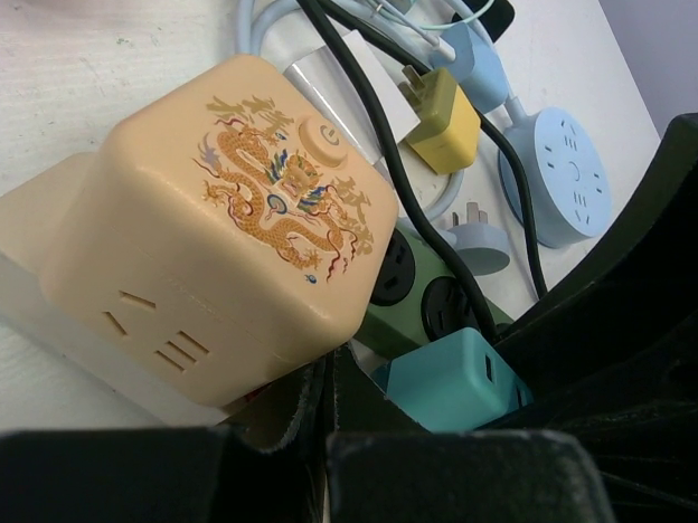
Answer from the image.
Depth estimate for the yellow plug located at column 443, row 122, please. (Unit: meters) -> 0.23 meters
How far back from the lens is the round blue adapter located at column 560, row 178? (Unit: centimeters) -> 30 centimeters
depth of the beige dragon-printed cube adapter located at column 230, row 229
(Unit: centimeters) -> 8 centimeters
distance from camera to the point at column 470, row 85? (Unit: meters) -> 0.27 meters
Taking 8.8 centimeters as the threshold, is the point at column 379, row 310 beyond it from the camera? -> Yes
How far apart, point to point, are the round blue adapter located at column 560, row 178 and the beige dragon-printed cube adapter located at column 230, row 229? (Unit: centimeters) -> 28 centimeters
